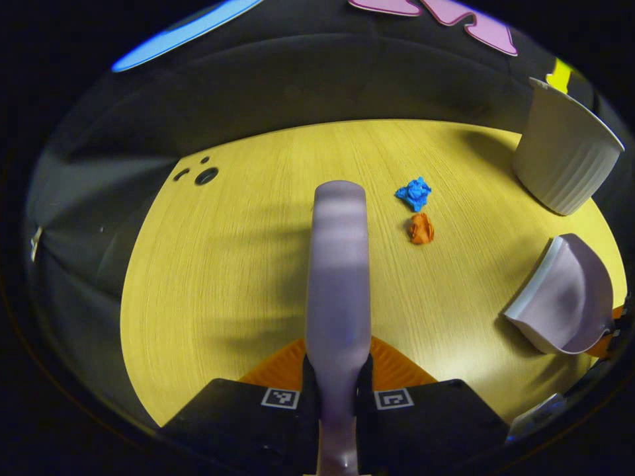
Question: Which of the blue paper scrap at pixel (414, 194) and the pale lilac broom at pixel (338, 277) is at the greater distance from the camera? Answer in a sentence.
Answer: I think the blue paper scrap.

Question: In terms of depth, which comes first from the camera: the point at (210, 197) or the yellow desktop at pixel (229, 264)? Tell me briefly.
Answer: The yellow desktop at pixel (229, 264), it seems.

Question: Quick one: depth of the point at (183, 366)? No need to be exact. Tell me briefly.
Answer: 7 inches.

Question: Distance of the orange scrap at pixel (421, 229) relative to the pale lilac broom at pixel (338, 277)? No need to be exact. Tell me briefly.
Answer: Somewhere around 6 inches.

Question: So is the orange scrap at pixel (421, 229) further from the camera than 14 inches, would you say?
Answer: no

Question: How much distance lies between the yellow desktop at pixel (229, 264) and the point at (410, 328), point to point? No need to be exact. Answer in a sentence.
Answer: That's roughly 9 inches.

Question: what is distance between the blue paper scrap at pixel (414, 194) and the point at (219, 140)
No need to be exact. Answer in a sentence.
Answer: That's roughly 17 inches.

